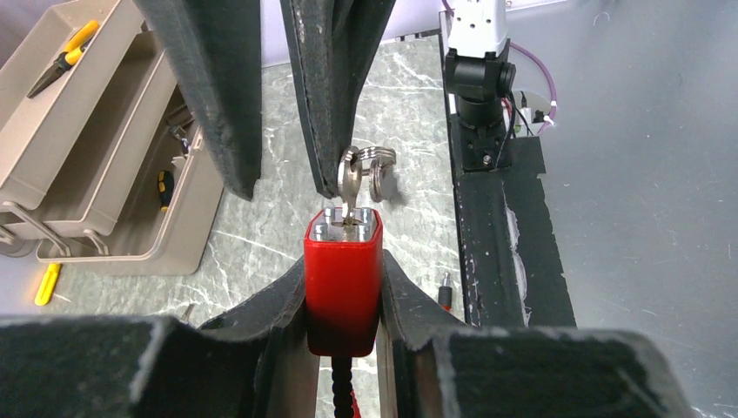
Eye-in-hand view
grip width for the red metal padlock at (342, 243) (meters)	0.018
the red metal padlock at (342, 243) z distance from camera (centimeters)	8.5
